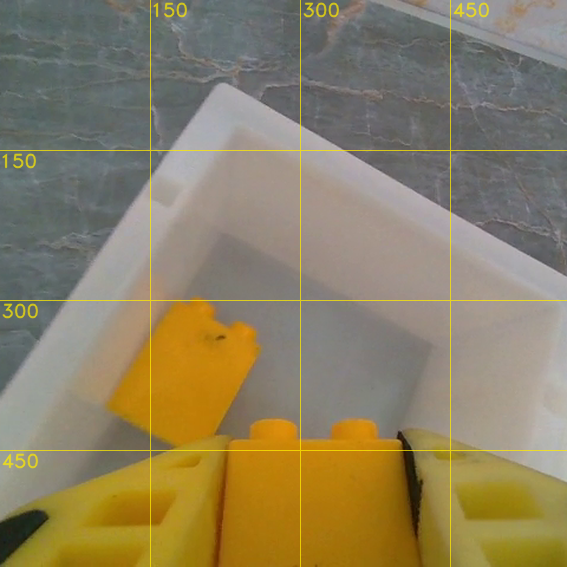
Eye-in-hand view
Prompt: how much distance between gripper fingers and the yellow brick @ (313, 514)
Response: 1.8 cm

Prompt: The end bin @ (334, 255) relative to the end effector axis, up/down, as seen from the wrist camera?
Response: up by 1.1 cm

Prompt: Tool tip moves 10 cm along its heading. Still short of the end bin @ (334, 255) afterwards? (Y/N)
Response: N

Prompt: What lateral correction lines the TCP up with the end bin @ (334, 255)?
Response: right by 0.4 cm

